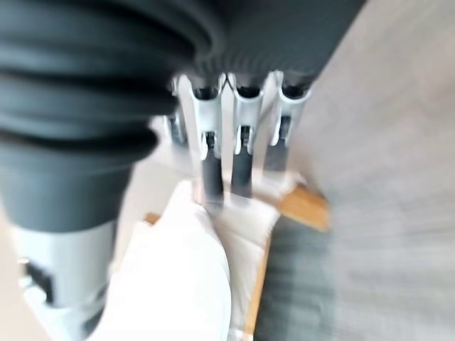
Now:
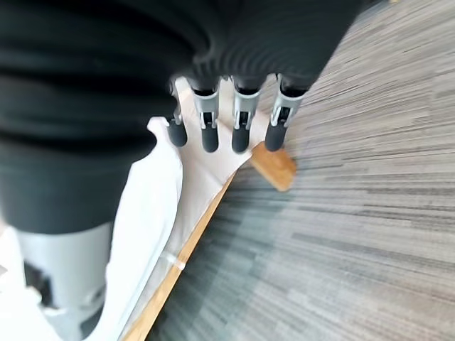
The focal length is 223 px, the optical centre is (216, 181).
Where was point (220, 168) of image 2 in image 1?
[255, 231]
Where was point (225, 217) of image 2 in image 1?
[274, 267]
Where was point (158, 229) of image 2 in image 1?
[218, 311]
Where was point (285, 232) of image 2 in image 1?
[340, 274]
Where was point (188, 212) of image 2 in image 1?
[239, 283]
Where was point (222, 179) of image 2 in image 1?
[260, 240]
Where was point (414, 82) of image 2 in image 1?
[407, 94]
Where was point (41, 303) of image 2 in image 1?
on the gripper
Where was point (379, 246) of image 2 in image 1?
[438, 271]
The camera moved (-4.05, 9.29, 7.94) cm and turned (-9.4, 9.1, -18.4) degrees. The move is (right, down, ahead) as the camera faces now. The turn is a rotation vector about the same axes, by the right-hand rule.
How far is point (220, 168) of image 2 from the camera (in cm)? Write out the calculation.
Match in image 1: (255, 231)
Lens distortion: small
With the camera's turn undone = (255, 231) rotated by (9.4, -9.1, 18.4) degrees = (208, 198)
Parallax in y = 198 − 168 = 30 px
Pixels from centre = 198 − 181 = 17 px
Depth = (focal length × move down − pixels from centre × move ahead) / parallax = (223 × 9.29 − 17 × 7.94) / 30 = (2071.67 − 134.98) / 30 = 1936.69 / 30 = 64.6 cm
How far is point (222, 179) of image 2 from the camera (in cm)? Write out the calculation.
Match in image 1: (260, 240)
Lens distortion: small
With the camera's turn undone = (260, 240) rotated by (9.4, -9.1, 18.4) degrees = (210, 207)
Parallax in y = 207 − 179 = 28 px
Pixels from centre = 207 − 181 = 26 px
Depth = (focal length × move down − pixels from centre × move ahead) / parallax = (223 × 9.29 − 26 × 7.94) / 28 = (2071.67 − 206.44) / 28 = 1865.23 / 28 = 66.6 cm
